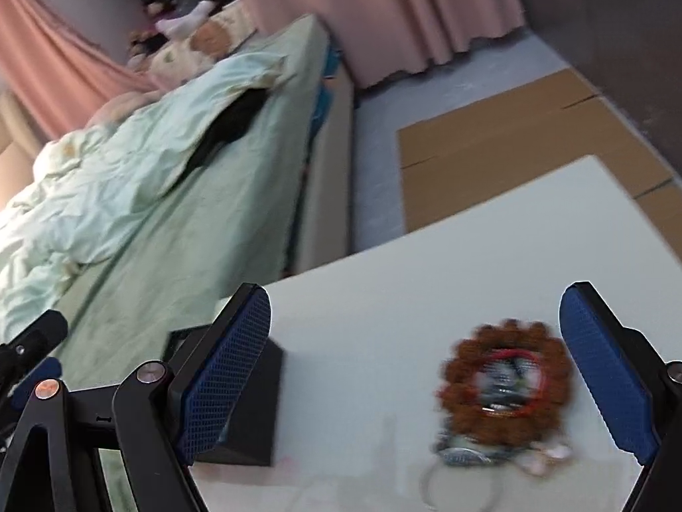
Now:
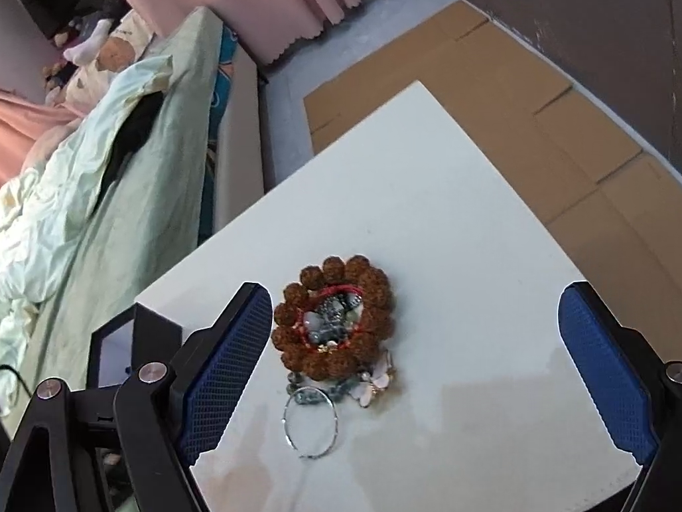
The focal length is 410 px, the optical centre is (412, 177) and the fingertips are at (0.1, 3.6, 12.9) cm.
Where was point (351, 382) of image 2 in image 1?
[519, 450]
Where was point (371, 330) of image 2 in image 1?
[557, 402]
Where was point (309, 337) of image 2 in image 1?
[477, 398]
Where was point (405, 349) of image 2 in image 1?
[579, 423]
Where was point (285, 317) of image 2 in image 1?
[458, 374]
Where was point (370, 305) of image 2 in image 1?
[557, 376]
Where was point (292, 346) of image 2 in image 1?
[467, 407]
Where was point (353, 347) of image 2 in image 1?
[535, 416]
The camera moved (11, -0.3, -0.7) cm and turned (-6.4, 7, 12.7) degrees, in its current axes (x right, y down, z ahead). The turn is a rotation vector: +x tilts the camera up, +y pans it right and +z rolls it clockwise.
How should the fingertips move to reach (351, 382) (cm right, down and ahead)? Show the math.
In image 1: (519, 450)
Lens distortion: too large to triangulate
Depth by eye ≈ 23.8 cm
Right of the camera ≈ -3.9 cm
Down from the camera ≈ 13.2 cm
Offset = (right, down, depth) − fingertips = (-3.9, 13.2, 23.8) − (0.1, 3.6, 12.9) = (-4.0, 9.6, 10.9) cm
Between the fingers? no
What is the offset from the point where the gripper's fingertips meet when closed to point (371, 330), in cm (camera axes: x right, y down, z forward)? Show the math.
In image 1: (557, 402)
Lens distortion: too large to triangulate
Depth by eye ≈ 23.5 cm
Right of the camera ≈ -2.5 cm
Down from the camera ≈ 9.2 cm
Offset = (right, down, depth) − fingertips = (-2.5, 9.2, 23.5) − (0.1, 3.6, 12.9) = (-2.6, 5.6, 10.6) cm
Between the fingers? no
